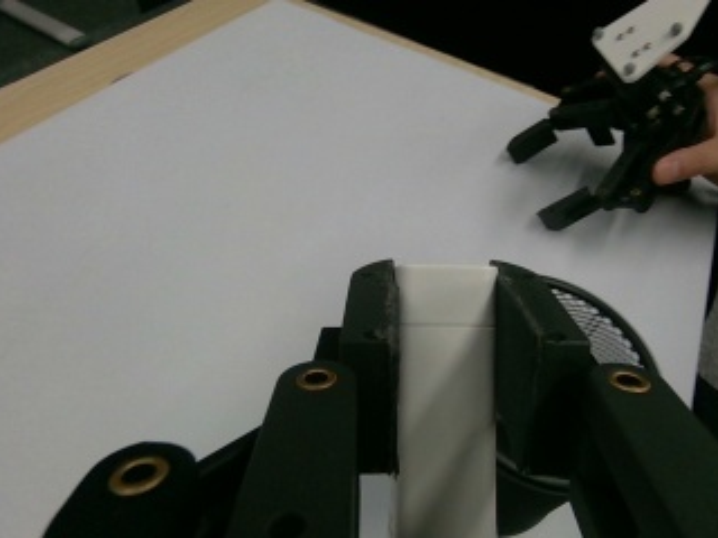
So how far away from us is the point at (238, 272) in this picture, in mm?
about 330 mm
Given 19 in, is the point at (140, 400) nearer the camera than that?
yes
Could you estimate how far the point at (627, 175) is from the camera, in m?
about 0.321 m
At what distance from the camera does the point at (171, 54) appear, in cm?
about 49.7 cm
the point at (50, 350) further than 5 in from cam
yes
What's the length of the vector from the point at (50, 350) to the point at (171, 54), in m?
about 0.333 m
